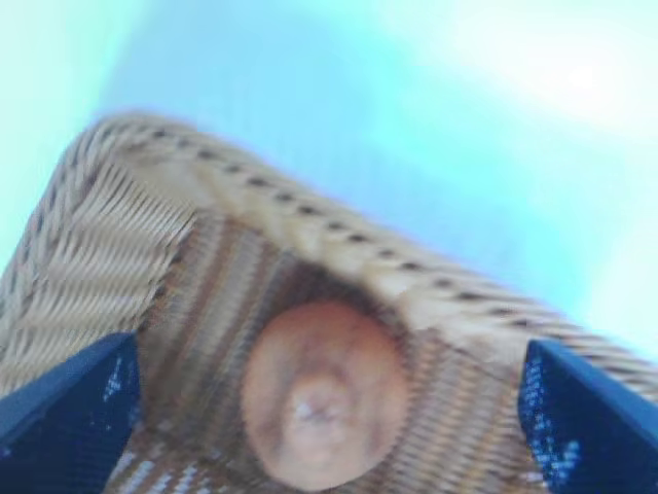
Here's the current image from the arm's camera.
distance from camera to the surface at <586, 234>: 30.1 centimetres
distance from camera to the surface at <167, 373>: 28.8 centimetres
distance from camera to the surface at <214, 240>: 28.6 centimetres
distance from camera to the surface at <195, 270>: 28.8 centimetres
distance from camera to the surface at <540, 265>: 30.0 centimetres
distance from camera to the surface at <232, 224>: 28.2 centimetres
